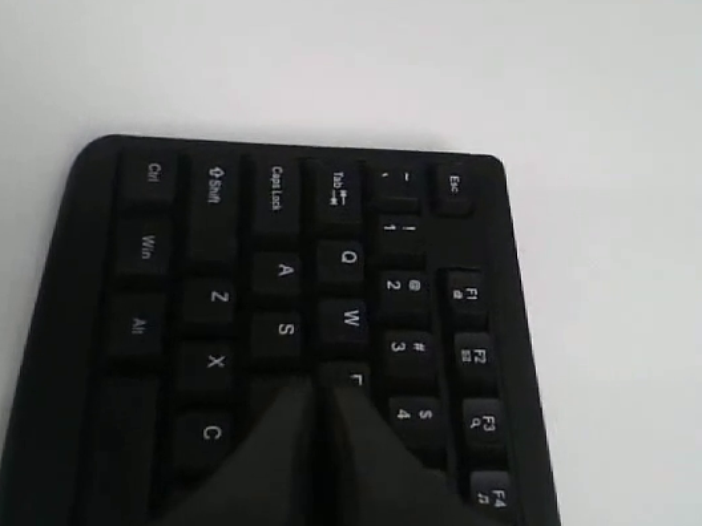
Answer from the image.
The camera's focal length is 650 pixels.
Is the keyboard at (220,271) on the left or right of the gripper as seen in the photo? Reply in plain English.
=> In the photo, the keyboard at (220,271) is found to the left of the gripper.
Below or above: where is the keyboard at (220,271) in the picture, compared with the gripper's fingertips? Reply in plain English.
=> The keyboard at (220,271) appears above the gripper's fingertips in the picture.
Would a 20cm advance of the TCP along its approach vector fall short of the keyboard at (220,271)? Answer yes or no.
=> no
